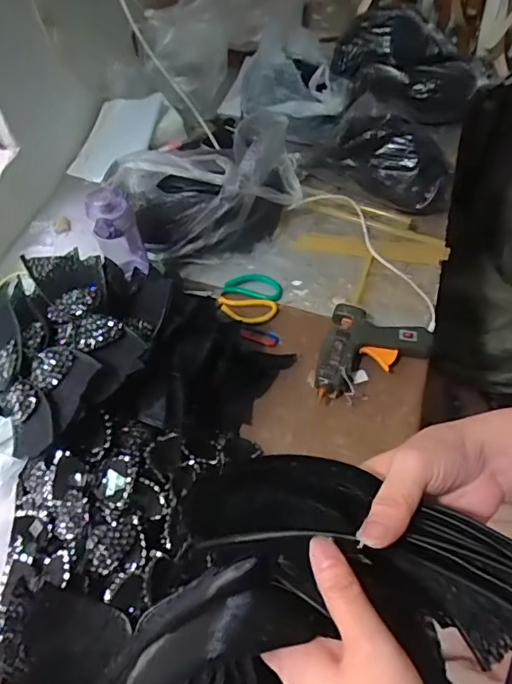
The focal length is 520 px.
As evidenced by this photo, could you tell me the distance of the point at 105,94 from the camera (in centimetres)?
116.2

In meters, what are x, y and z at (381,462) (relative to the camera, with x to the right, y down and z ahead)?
(0.082, 0.079, 0.337)

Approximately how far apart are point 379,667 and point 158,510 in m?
0.417

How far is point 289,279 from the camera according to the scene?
3.018ft

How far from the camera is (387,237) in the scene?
3.151 feet

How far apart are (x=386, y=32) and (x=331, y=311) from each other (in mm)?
587

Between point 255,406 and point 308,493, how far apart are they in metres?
0.468

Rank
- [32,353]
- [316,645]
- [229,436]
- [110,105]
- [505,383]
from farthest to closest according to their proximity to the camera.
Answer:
[505,383] > [110,105] > [229,436] > [32,353] > [316,645]

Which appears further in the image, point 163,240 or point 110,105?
point 110,105

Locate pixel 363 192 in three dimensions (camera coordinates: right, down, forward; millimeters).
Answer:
(206, -287, 990)

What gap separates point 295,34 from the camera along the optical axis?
3.759 feet

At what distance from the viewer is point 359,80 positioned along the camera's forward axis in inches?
42.44

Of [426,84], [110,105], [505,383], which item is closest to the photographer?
[426,84]

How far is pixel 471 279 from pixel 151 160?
0.947 m

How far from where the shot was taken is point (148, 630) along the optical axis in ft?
1.811

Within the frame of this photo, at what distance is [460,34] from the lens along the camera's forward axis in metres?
1.106

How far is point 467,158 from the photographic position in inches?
55.62

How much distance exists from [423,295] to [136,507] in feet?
1.850

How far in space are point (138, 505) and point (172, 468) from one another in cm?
6.1

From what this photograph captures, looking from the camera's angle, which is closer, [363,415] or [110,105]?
[363,415]

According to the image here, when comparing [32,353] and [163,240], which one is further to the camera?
[163,240]

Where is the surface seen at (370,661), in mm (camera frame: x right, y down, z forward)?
(52, 145, 235)

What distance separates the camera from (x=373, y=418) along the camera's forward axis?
76.2cm
